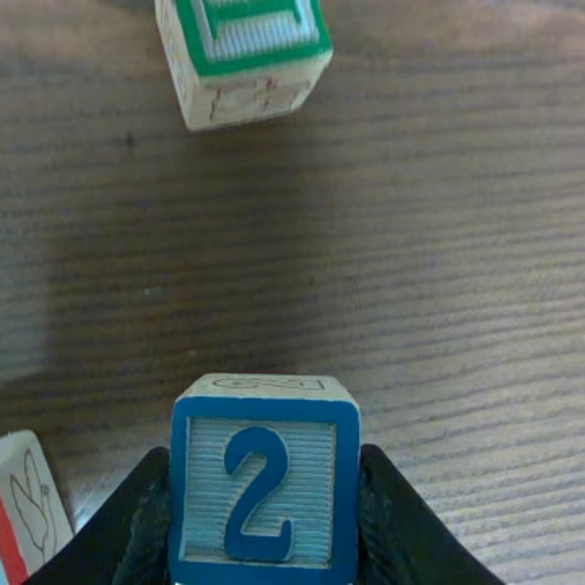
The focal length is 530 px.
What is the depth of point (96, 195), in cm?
12.3
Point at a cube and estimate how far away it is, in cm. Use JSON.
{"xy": [246, 46], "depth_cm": 9.9}
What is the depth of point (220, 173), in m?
0.13
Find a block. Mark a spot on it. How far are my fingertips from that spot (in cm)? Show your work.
Where the fingertips would meet: at (247, 480), depth ≈ 9.5 cm
Block: at (265, 463), depth ≈ 8.1 cm
Forward = object depth − fingertip depth = 8.1 − 9.5 = -1.4 cm
Right of the fingertips ≈ 0.3 cm
Down from the fingertips ≈ -0.7 cm
Total distance = √(forward² + right² + down²) = √((-1.4)² + 0.3² + (-0.7)²) = 1.6 cm
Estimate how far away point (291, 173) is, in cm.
13.1
